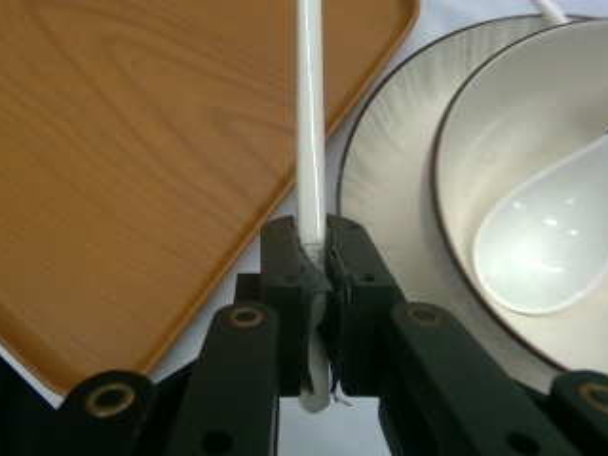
straight-line distance the brown wooden tray at x=90, y=154 to the white bowl at x=527, y=105: 19.8 centimetres
direct distance the spot at x=599, y=164–the round grey plate at x=380, y=181: 7.9 centimetres
larger camera distance the white soup spoon at x=559, y=236 or the brown wooden tray at x=90, y=154: the brown wooden tray
front-most of the white bowl at x=527, y=105, the round grey plate at x=380, y=181: the white bowl
range to the spot at x=190, y=59: 21.7 centimetres
the spot at x=599, y=164 distance to camera: 15.1 centimetres
